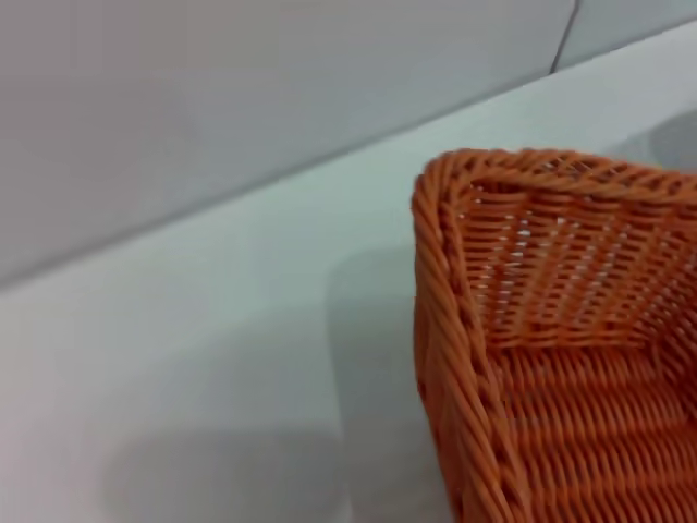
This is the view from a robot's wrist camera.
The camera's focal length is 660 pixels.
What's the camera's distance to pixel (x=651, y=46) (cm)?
That's 66.9 centimeters.

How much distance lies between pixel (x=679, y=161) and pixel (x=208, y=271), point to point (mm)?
My estimate is 409 millimeters.

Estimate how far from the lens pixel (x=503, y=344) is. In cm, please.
Roughly 45.2 centimeters from the viewpoint.

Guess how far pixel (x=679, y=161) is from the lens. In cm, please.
I'd estimate 57.6 centimeters.

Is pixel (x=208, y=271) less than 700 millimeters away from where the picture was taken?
yes

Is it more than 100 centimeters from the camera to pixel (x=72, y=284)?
no

